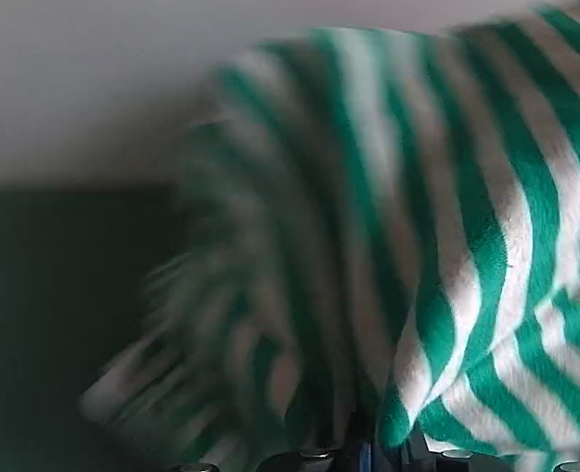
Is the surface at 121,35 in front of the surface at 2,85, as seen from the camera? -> yes
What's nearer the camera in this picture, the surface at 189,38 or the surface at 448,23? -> the surface at 448,23
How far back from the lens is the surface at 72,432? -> 290 mm
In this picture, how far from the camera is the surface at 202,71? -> 438 mm
